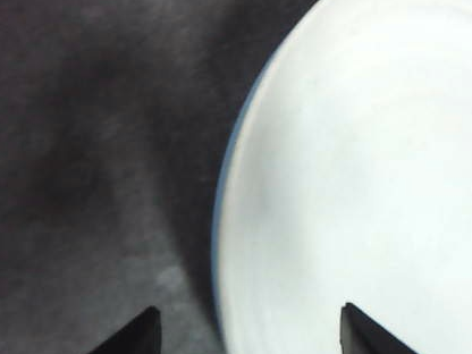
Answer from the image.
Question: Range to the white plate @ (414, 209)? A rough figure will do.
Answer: It's 20 centimetres away.

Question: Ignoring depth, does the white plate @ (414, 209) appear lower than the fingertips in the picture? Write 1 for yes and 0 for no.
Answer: 0.

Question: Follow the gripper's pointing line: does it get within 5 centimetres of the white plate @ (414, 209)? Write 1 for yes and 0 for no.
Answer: 0

